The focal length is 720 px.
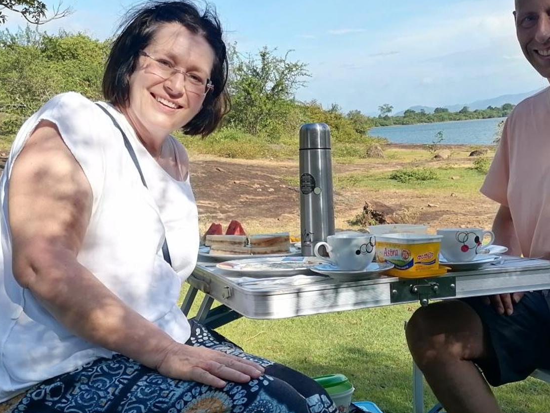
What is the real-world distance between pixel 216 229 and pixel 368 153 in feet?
74.0

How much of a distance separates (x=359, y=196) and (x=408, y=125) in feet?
200

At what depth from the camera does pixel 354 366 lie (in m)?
3.90

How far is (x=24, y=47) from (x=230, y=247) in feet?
80.5

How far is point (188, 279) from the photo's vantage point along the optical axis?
7.61 ft

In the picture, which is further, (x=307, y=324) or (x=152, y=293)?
(x=307, y=324)

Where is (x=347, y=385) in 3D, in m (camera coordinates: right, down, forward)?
(0.27, 0.65, 2.58)

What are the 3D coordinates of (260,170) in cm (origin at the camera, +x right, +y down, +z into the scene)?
(-33, -82, 1666)

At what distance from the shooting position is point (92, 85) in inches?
1016

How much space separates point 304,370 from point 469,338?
187cm

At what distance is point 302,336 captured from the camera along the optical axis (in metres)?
4.55

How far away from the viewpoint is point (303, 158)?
212cm

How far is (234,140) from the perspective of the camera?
74.4ft

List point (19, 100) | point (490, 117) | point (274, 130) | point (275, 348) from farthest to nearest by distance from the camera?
point (490, 117) > point (274, 130) > point (19, 100) > point (275, 348)

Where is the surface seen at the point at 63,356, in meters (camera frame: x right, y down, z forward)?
(-0.43, 0.31, 1.49)

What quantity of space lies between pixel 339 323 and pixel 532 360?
9.51ft

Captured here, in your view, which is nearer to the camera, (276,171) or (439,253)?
(439,253)

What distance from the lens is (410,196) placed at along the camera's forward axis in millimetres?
12840

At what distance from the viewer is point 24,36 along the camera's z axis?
1244 inches

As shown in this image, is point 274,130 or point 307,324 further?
point 274,130

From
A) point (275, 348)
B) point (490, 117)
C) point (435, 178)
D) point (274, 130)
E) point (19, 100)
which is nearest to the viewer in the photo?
point (275, 348)

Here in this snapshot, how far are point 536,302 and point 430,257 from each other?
636 millimetres

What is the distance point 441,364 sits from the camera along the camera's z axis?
2094mm
